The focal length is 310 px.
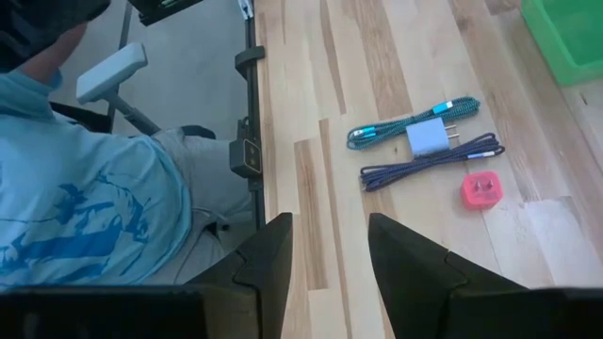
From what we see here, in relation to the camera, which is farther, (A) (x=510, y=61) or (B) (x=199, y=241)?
(B) (x=199, y=241)

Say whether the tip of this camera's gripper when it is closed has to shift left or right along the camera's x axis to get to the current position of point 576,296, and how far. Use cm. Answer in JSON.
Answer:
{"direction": "right", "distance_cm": 2.2}

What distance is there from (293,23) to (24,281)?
544 mm

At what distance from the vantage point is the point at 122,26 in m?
2.393

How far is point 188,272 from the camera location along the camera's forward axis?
0.529m

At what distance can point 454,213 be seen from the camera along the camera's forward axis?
0.360 metres

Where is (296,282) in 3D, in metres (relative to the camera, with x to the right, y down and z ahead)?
(-0.008, 0.146, 0.402)

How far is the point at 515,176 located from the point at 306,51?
0.362 m

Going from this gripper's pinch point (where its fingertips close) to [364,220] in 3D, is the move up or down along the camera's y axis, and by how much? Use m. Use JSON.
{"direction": "down", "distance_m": 0.045}

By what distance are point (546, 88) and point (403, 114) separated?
6.61 inches

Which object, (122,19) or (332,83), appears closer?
(332,83)

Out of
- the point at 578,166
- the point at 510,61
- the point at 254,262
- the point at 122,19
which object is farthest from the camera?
the point at 122,19

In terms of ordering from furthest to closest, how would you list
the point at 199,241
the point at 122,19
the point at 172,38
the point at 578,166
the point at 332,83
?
the point at 122,19 → the point at 172,38 → the point at 199,241 → the point at 332,83 → the point at 578,166

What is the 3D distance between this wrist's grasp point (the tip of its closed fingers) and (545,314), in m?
0.073

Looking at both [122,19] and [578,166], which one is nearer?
[578,166]

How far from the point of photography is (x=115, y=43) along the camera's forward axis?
2.369 meters

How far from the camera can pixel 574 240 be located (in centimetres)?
31.2

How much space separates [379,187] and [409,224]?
0.194 ft

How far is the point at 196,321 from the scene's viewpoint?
0.116 feet

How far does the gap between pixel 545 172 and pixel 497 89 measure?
4.68 inches

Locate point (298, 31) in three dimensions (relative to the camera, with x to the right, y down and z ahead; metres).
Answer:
(-0.007, -0.249, 0.541)

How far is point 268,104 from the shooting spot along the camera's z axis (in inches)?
20.14

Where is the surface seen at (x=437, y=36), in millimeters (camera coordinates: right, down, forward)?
(197, -197, 441)

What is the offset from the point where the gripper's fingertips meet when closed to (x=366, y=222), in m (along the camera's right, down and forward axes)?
(0.072, 0.048, 0.284)

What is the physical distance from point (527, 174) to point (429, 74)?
0.589 feet

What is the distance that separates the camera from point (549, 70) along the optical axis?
37.2 cm

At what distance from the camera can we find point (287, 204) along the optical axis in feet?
1.446
